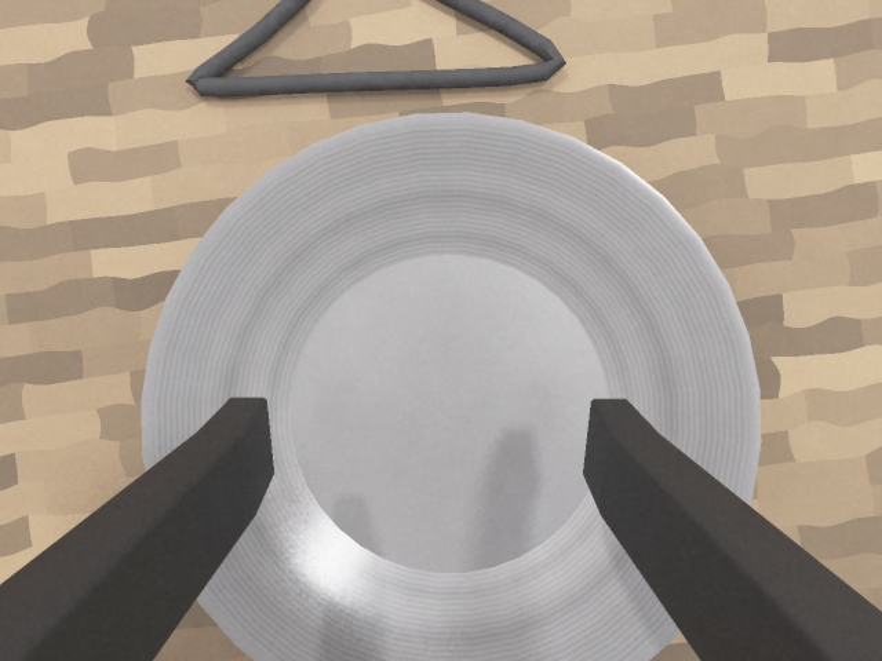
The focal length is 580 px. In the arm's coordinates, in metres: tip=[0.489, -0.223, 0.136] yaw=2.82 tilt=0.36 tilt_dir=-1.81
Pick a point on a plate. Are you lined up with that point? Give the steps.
Plate: at (448, 390)
Where the gripper would land: (434, 413)
Error right in the image ≈ 0.005 m
Error up in the image ≈ 0.008 m
Image right, in the arm's axes = (cos(yaw), sin(yaw)) = (cos(2.82), sin(2.82)) = (-0.949, 0.316)
Image up, in the arm's axes = (-sin(yaw), cos(yaw)) = (-0.316, -0.949)
Move = error right × image right + error up × image up = 0.005 × (-0.949, 0.316) + 0.008 × (-0.316, -0.949) = (-0.007, -0.006) m
Target = tip + move = (0.489, -0.223) + (-0.007, -0.006) = (0.482, -0.229) m
Distance to move = √((-0.007)² + (-0.006)²) = 0.009 m
Lined up (within 0.02 m)? 0.009 < 0.02, so yes
